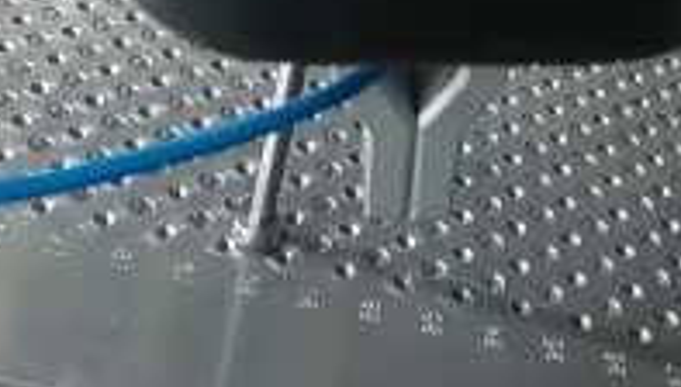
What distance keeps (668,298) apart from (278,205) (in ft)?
0.454

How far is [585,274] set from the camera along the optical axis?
36.6 cm

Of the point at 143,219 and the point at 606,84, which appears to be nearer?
the point at 143,219

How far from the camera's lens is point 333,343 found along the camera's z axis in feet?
1.049

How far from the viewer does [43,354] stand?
295 mm

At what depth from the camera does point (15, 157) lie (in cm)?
35.3

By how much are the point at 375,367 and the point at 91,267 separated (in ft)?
0.301

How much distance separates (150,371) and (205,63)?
15.4 centimetres

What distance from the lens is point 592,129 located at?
0.435 metres

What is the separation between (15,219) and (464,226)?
15.2 centimetres

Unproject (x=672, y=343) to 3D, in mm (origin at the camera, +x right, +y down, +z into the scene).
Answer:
(109, 49, 350)

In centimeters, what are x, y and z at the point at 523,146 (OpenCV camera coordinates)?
(7.2, -1.9, 41.5)

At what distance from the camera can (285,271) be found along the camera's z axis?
0.338 metres

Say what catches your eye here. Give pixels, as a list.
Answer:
- thin post [271,153]

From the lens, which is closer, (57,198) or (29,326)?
(29,326)

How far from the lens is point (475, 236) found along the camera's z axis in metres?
0.370

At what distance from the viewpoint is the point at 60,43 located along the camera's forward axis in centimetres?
40.6

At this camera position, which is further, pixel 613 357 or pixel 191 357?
pixel 613 357
